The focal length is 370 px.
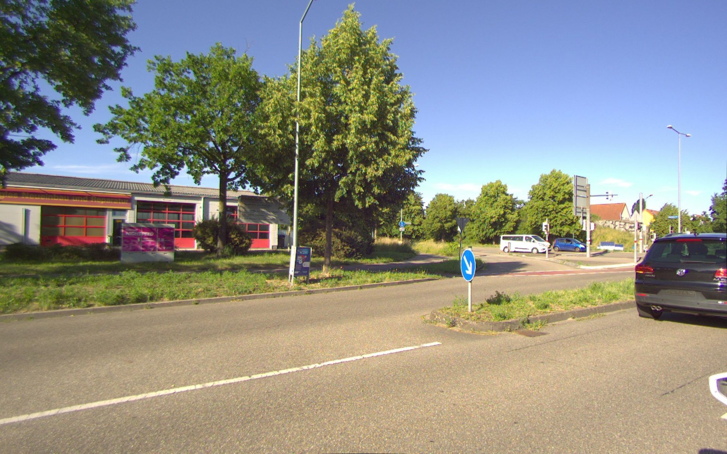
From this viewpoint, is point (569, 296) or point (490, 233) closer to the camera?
point (569, 296)

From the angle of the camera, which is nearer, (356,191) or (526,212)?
(356,191)

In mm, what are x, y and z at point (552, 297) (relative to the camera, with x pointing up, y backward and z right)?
(-1460, -8284, 4140)

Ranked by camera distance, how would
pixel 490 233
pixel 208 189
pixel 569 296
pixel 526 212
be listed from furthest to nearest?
pixel 490 233, pixel 526 212, pixel 208 189, pixel 569 296

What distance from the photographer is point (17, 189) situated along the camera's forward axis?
2346cm

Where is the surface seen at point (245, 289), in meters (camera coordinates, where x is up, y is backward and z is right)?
(-1.58, -10.12, -3.27)

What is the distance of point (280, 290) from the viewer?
1048cm

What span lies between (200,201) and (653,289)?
29.2m

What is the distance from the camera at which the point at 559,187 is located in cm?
5971

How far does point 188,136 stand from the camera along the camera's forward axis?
633 inches

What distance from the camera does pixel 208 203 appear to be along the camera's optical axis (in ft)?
97.2

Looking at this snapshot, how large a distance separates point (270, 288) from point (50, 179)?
79.2 feet

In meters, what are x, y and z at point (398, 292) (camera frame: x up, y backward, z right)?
(-1.74, -10.79, 0.95)

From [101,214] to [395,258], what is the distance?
67.9 feet

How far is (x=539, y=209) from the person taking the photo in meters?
60.6

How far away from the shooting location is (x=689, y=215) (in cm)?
6925

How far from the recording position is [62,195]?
2465cm

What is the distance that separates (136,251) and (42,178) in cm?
1541

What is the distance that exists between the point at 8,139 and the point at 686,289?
2204cm

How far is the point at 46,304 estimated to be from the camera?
7.73 metres

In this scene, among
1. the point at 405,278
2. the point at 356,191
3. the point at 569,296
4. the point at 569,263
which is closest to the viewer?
the point at 569,296

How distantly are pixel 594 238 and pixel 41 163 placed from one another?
6965 cm

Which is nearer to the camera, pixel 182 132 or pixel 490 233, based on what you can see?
pixel 182 132
